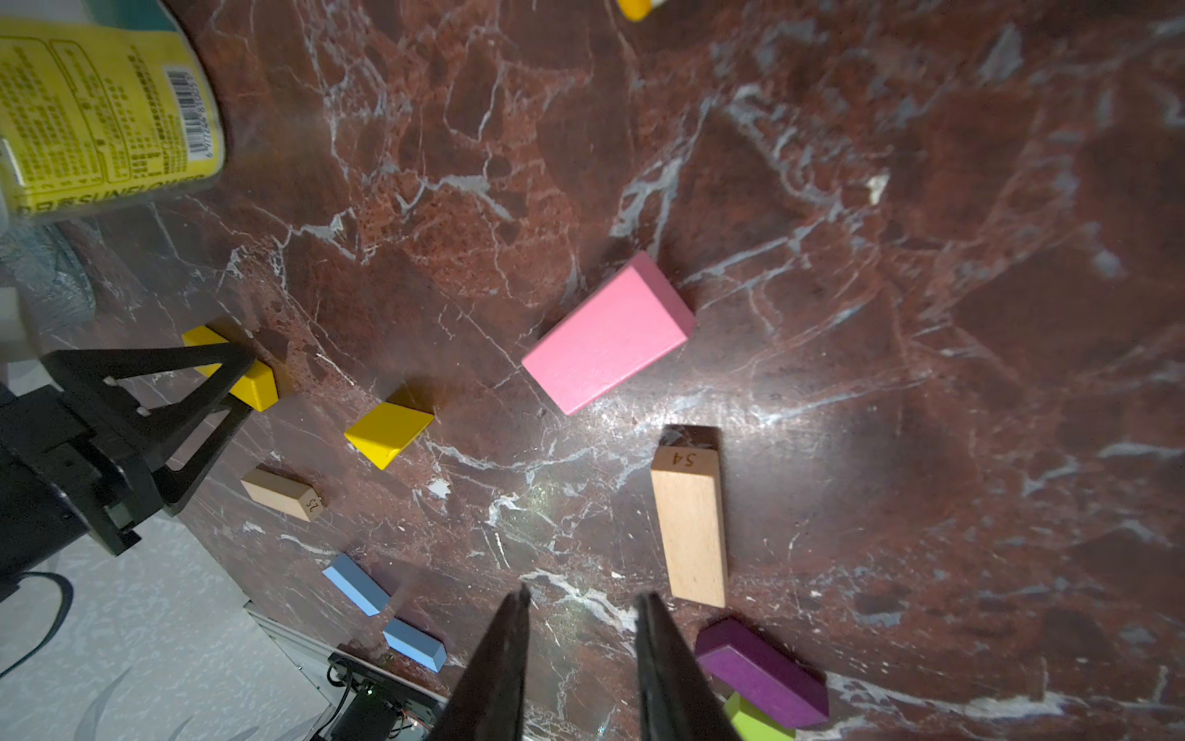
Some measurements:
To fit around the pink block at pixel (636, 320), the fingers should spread 3 centimeters.
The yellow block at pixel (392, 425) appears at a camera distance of 22 centimeters.
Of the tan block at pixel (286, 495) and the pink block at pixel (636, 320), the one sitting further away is the tan block.
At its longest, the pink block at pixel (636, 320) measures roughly 6 centimeters.
